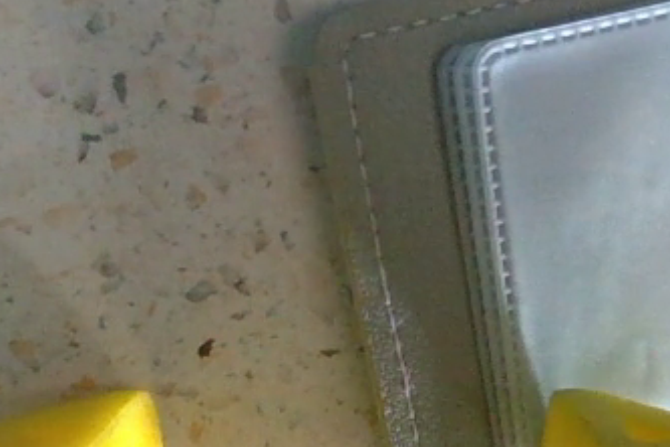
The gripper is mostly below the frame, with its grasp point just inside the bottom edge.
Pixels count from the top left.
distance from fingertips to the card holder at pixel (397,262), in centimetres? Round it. Roughly 2 cm.
